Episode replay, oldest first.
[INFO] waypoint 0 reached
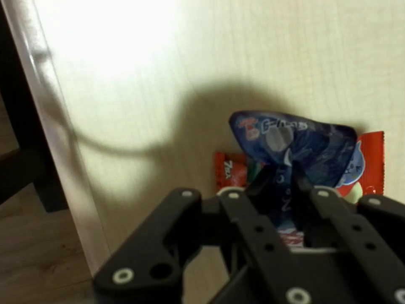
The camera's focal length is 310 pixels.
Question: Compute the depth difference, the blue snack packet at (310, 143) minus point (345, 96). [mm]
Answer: -97 mm

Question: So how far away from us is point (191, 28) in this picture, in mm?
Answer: 233 mm

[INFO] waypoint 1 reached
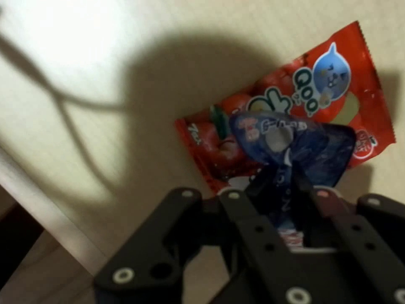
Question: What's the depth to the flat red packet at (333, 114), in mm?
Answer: 221 mm

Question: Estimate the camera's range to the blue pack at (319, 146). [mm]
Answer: 162 mm

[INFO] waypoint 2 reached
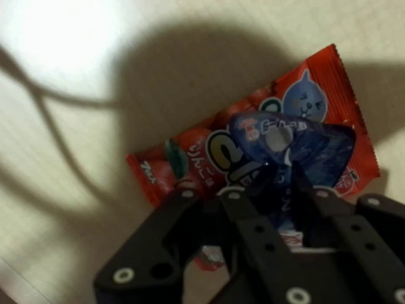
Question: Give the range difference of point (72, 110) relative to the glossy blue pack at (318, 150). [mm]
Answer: 34 mm

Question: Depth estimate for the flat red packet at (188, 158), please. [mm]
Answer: 188 mm

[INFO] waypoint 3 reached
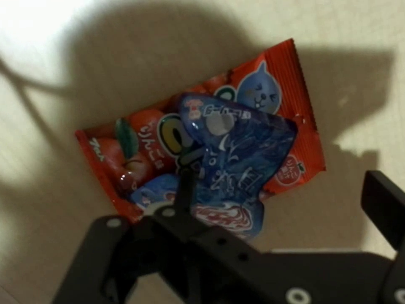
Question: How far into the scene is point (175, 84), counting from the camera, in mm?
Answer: 195 mm

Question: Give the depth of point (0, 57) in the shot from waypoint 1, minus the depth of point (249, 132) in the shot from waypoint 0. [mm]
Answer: 42 mm

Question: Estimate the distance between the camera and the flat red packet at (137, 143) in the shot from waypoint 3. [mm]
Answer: 191 mm

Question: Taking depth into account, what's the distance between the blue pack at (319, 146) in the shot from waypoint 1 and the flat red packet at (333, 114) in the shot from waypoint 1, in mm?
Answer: 73 mm

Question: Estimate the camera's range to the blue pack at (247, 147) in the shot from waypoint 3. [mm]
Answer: 183 mm

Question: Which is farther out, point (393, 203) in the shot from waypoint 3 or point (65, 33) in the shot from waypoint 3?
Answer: point (65, 33) in the shot from waypoint 3

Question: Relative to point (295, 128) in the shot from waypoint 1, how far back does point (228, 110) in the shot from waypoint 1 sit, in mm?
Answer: 52 mm

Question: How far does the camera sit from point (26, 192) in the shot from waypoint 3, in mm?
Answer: 203 mm

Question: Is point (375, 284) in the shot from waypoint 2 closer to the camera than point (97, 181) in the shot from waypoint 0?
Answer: yep

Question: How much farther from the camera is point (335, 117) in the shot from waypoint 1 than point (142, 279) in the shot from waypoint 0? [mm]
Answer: 138 mm

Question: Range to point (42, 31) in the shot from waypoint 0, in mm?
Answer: 228 mm

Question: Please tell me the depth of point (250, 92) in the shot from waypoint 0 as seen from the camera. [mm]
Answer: 247 mm

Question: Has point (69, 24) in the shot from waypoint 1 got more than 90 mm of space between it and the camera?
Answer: yep

